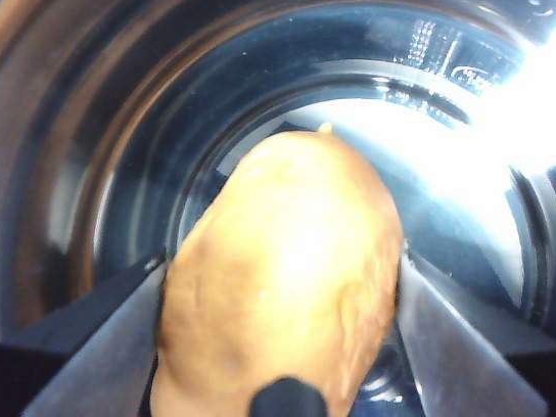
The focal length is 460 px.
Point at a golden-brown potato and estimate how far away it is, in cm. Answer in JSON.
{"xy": [282, 273], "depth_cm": 10.5}
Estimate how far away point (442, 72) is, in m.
0.17
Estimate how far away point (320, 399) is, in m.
0.09
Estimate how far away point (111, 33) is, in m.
0.13
